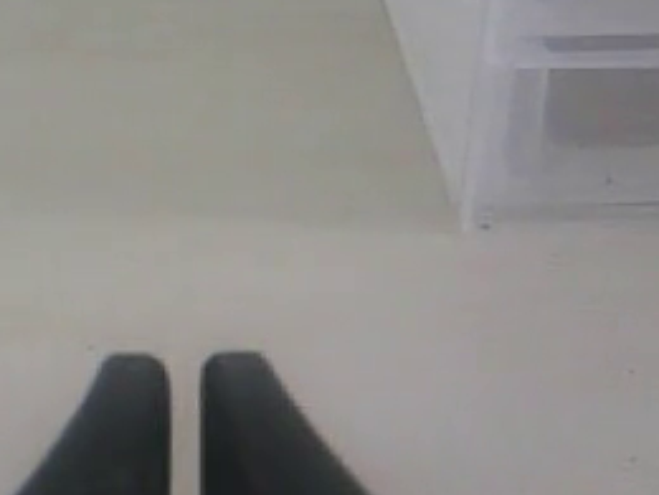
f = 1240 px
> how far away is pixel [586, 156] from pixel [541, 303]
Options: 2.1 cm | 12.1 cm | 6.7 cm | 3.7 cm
6.7 cm
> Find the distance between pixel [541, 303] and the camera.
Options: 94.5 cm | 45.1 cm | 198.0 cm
45.1 cm
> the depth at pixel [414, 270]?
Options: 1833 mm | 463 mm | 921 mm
463 mm
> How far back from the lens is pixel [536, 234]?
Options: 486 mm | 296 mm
486 mm
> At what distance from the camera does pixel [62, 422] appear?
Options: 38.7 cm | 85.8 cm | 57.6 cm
38.7 cm
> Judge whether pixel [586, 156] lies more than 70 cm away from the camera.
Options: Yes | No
No
